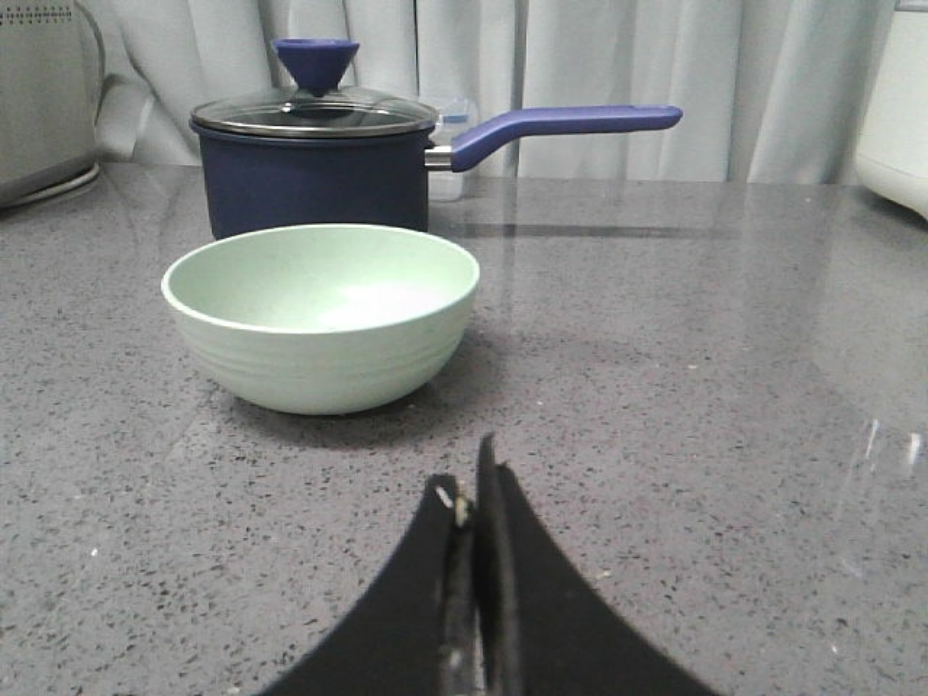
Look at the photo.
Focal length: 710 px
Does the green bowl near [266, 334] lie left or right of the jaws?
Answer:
left
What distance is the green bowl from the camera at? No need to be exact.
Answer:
~25 cm
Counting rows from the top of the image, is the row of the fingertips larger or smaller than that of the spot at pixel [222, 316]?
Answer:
larger
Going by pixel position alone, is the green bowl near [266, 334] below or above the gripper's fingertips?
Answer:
above
